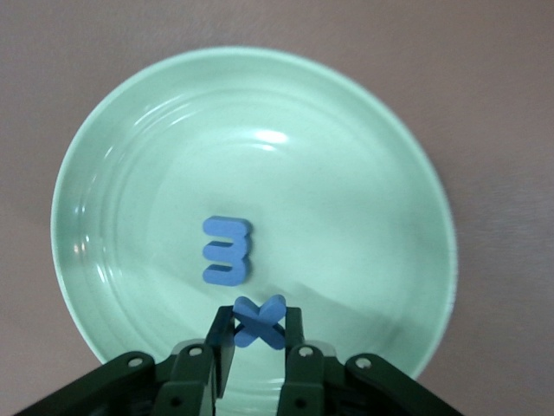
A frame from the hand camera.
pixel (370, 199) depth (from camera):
6 in
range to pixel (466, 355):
7 in
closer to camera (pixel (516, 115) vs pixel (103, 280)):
pixel (516, 115)
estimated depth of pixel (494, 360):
7 in
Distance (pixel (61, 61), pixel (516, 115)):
9 in
